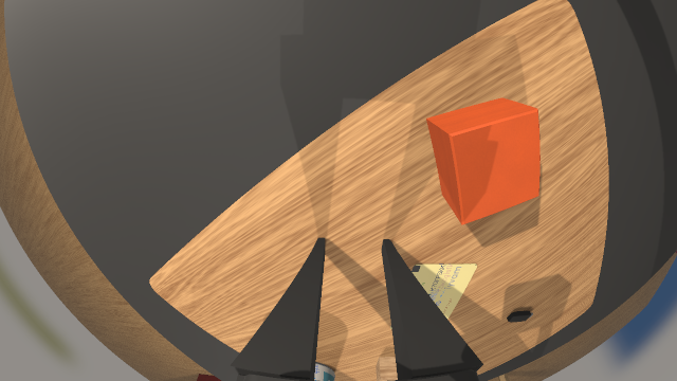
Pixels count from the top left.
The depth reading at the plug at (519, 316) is 0.20 m.
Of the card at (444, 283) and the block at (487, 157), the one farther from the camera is the card.
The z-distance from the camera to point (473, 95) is 0.12 m.
